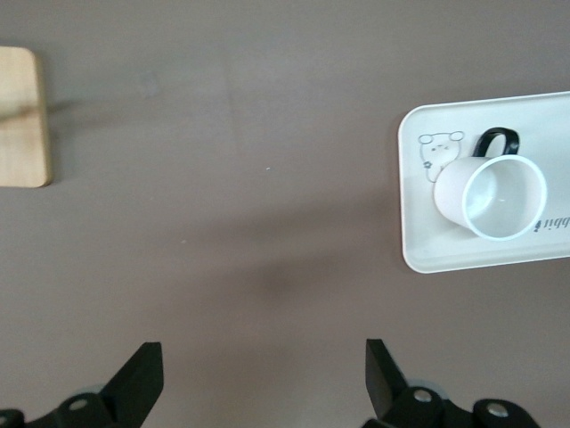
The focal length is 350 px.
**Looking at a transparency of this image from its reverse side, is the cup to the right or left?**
left

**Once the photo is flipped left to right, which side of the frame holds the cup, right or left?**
left

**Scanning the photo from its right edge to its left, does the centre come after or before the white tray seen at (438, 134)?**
after

